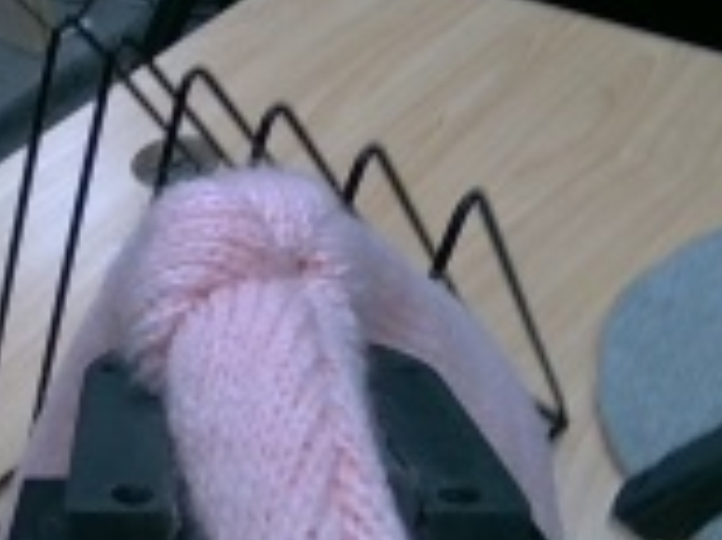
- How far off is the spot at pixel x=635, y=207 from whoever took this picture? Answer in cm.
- 53.5 centimeters.
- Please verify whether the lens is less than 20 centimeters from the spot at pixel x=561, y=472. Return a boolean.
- False
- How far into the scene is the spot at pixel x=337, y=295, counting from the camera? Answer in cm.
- 10.7 centimeters.
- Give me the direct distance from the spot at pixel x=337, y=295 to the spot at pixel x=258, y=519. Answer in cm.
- 3.1 centimeters.
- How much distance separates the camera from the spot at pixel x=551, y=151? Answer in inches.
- 22.4 inches.
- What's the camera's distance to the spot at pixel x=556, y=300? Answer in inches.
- 19.1 inches.
